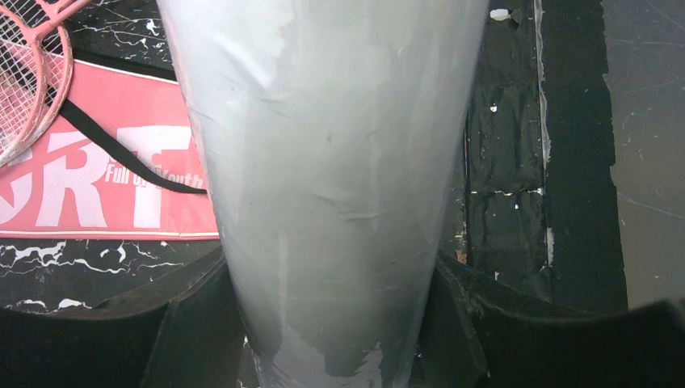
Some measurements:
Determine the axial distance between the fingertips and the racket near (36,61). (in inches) Approx. 10 inches.
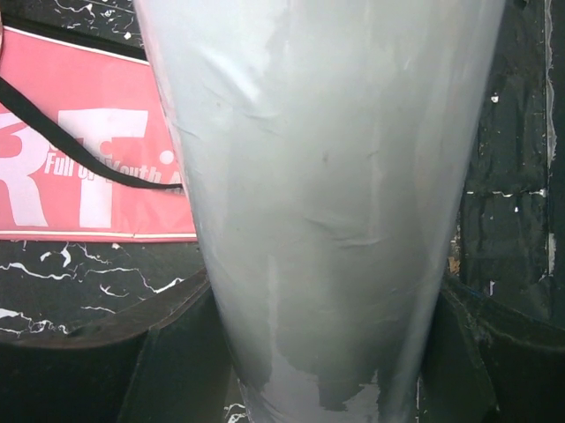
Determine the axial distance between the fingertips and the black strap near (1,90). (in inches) Approx. 9 inches.
